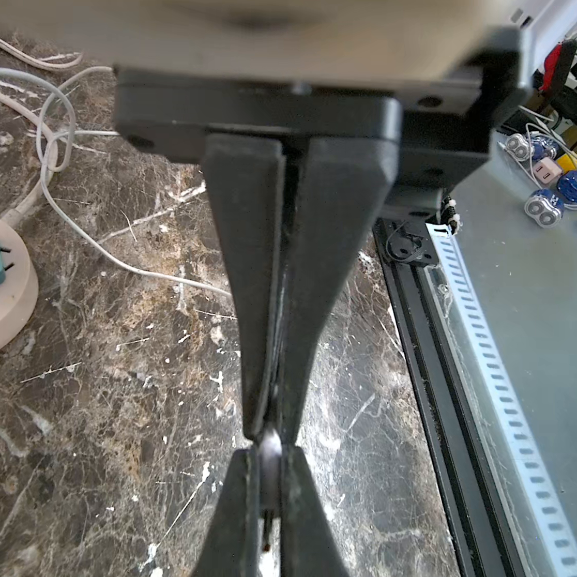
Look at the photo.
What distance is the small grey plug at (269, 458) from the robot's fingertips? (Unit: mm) 4 mm.
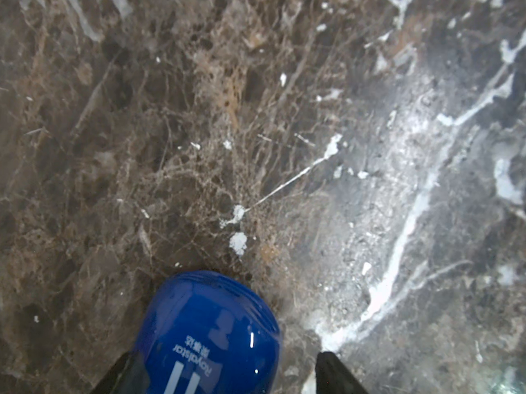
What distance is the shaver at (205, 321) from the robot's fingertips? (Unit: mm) 16 mm.
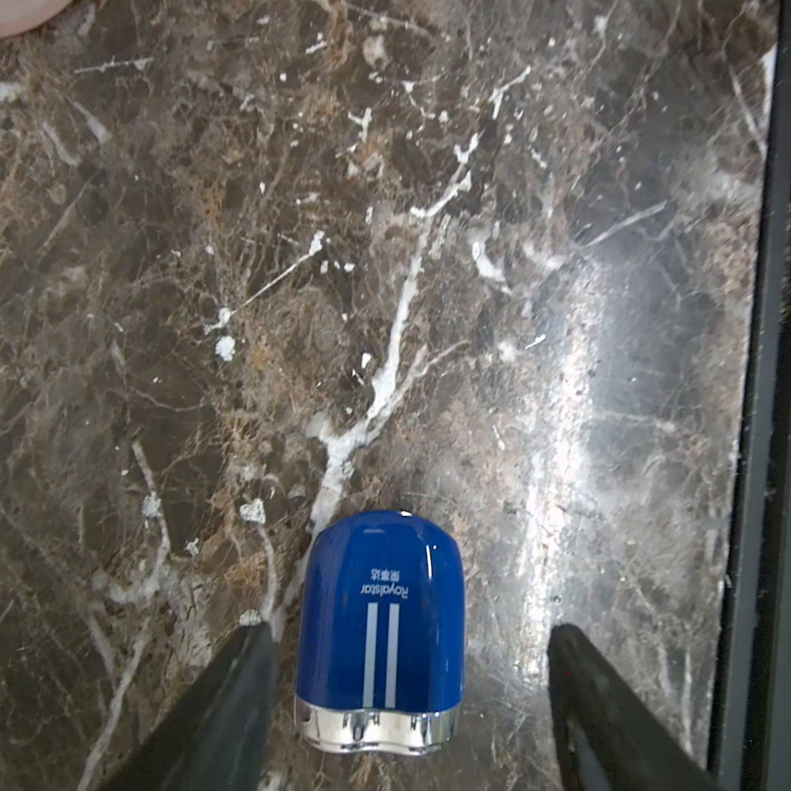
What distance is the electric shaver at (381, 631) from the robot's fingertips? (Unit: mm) 51 mm.
